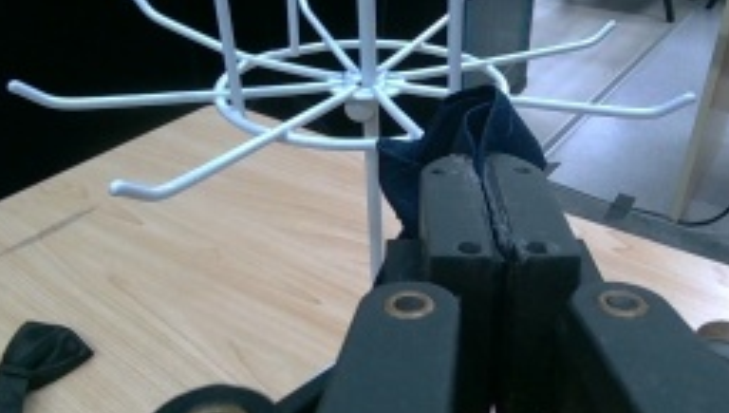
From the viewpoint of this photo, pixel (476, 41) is 1706 mm away.
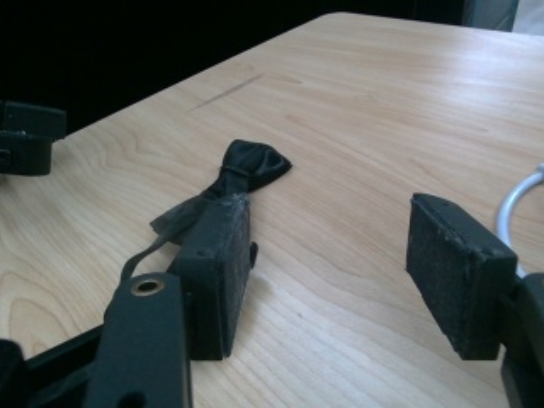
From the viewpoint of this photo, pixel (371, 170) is 236 mm away.
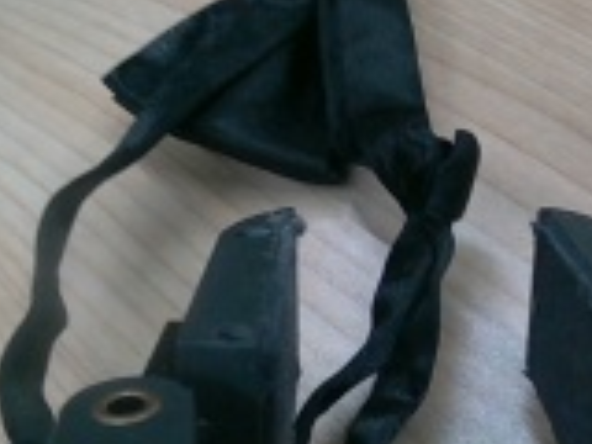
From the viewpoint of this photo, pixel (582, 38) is 148 mm away.
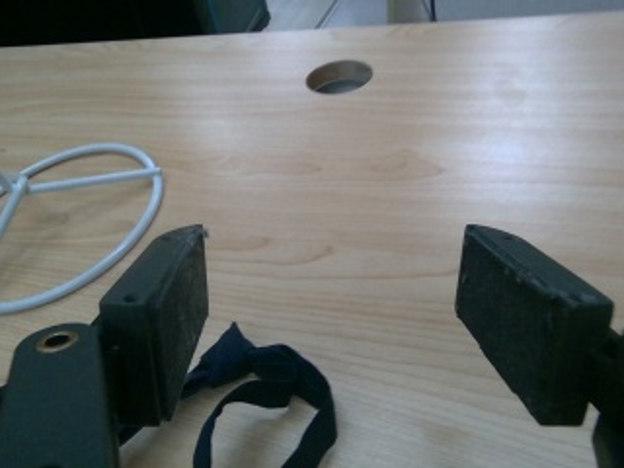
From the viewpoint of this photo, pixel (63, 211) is 258 mm away.
